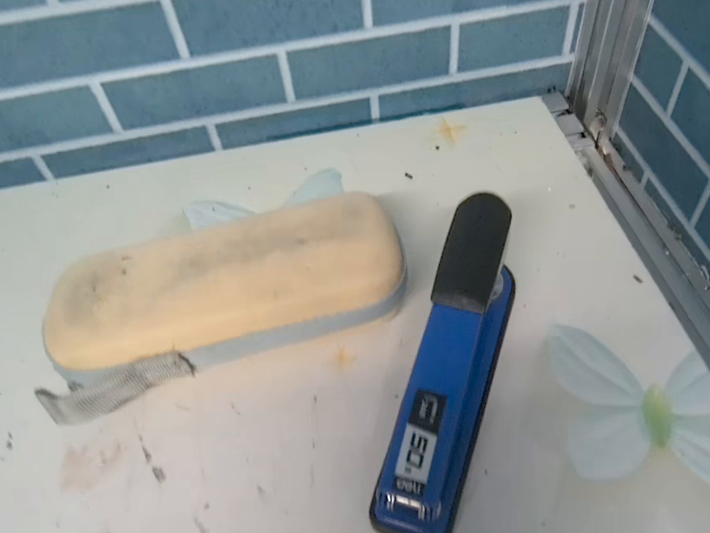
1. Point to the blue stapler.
x=453, y=390
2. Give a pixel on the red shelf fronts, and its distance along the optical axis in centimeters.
no red shelf fronts in view
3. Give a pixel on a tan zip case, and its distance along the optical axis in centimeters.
x=225, y=283, 26.6 centimetres
